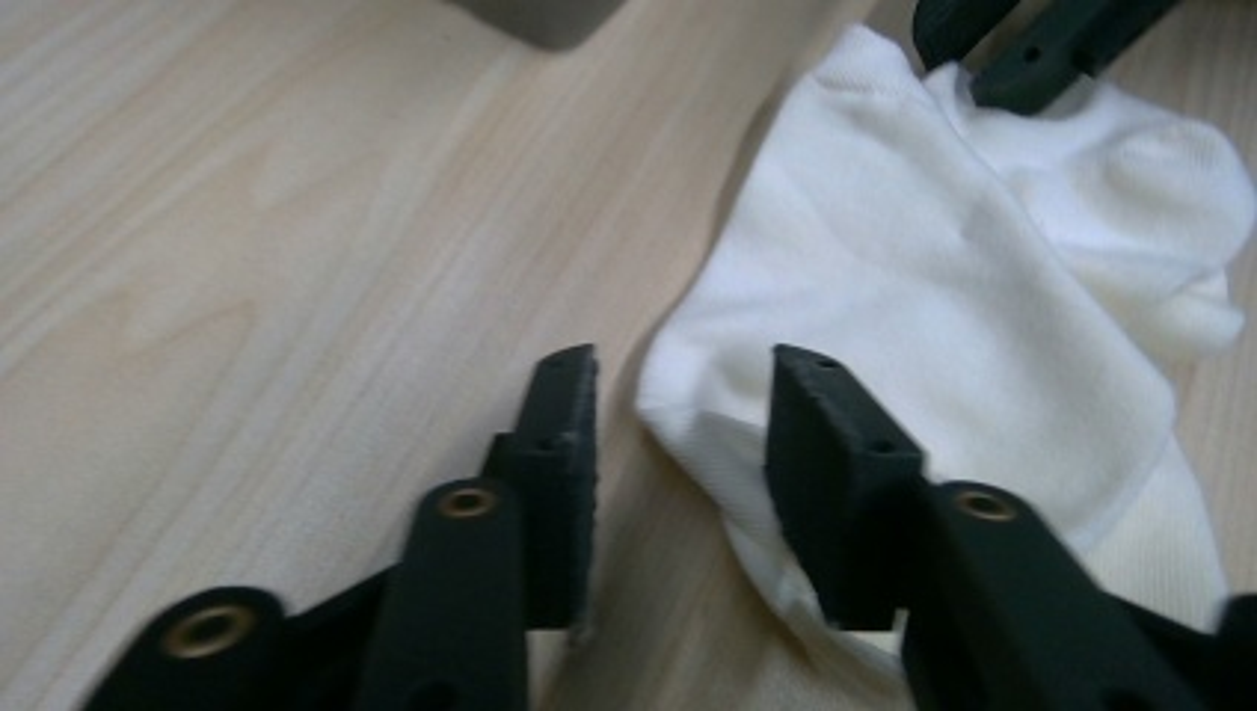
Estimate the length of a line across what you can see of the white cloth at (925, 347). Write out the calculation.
Actual span ~ 7.4 cm
Edges: (664, 327), (1158, 366)
Apparent span = sqrt((1158 - 664)**2 + (366 - 327)**2) = 496 px
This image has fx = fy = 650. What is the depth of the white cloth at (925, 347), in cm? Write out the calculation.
Depth = focal length * actual span / apparent span = 650 * 7.4 / 496 = 9.7 cm
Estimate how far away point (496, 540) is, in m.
0.062
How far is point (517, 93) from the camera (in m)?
0.151
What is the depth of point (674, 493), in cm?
11.7
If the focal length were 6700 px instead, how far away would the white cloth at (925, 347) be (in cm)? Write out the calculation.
Depth = focal length * actual span / apparent span = 6700 * 7.4 / 496 = 100.0 cm
